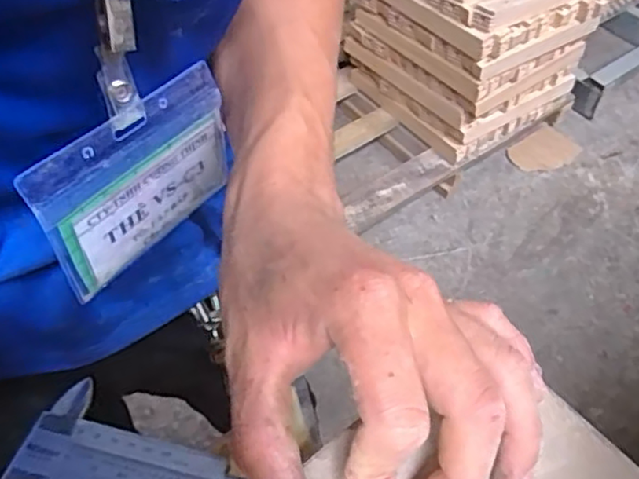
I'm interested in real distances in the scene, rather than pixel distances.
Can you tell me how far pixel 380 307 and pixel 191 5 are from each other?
5.94 inches

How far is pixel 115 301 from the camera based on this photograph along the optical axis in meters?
0.45

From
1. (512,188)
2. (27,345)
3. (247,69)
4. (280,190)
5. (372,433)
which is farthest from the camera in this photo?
(512,188)

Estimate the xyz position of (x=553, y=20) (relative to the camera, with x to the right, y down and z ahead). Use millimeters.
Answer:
(562, -526, 1414)

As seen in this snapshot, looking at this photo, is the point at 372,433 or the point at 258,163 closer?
the point at 372,433

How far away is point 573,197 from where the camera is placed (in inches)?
63.48

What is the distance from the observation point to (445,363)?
0.20 metres

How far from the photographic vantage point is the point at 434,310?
20.8 cm

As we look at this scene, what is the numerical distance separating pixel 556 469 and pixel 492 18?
1.23m

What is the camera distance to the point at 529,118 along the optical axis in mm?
1649

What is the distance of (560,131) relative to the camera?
69.85 inches

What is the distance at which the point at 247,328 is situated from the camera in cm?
21.4

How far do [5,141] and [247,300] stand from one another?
148 millimetres

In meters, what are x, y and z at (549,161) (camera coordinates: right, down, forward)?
(0.662, -0.224, 1.715)

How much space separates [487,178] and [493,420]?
4.982ft

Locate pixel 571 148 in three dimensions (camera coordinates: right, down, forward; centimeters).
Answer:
(73.2, -26.3, 172.3)

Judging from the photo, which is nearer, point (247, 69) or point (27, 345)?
point (247, 69)

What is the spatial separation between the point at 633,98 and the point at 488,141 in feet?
2.42

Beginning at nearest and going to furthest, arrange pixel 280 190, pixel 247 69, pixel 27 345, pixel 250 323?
pixel 250 323, pixel 280 190, pixel 247 69, pixel 27 345

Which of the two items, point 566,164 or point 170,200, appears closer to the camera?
point 170,200

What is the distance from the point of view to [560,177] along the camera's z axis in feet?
5.46

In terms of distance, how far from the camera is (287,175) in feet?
0.86

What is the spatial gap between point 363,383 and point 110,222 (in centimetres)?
15.8
